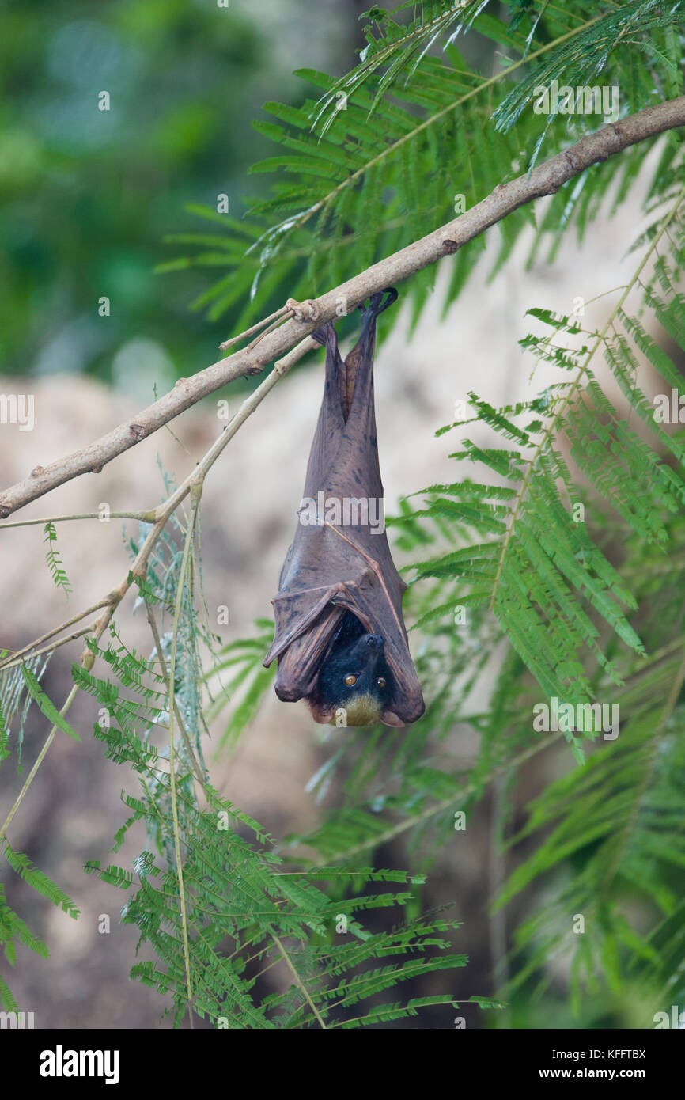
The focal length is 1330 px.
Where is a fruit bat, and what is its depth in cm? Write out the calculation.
Pixel: (343, 562)
Edges: (343, 724), (372, 295)
Span in pixels = √((372 − 343)² + (724 − 295)²) = 430 px
Actual span ≈ 28.0 cm
Depth = focal length × actual span / span in pixels = 1330 × 28.0 / 430 = 86.6 cm
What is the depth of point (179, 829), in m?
0.783
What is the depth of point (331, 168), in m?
0.898
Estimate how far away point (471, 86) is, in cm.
89.2
